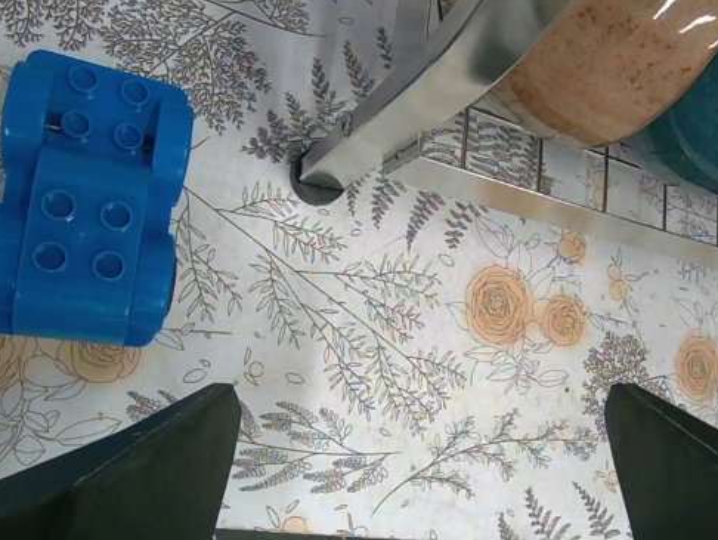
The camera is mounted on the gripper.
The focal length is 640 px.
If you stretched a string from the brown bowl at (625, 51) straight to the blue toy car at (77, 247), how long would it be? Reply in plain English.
Measured point to point, the brown bowl at (625, 51) and the blue toy car at (77, 247) are 17.5 centimeters apart.
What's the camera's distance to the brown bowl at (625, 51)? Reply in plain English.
The image puts the brown bowl at (625, 51) at a depth of 18.4 centimeters.
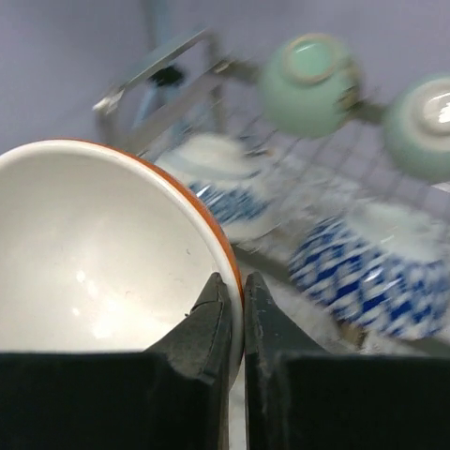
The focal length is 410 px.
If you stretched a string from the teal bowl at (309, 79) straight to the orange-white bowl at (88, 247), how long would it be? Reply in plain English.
Measured point to point, the teal bowl at (309, 79) and the orange-white bowl at (88, 247) are 30.6 centimeters apart.
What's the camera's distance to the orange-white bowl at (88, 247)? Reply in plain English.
The image puts the orange-white bowl at (88, 247) at a depth of 17.5 centimeters.
